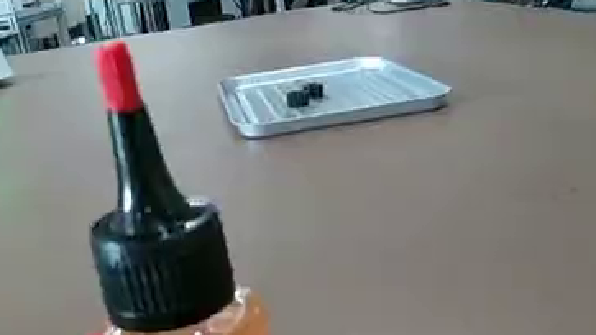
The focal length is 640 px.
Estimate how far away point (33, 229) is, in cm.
41.5
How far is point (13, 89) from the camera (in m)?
1.032
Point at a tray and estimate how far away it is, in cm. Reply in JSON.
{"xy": [370, 87], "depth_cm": 66.0}
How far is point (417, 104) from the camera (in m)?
0.547
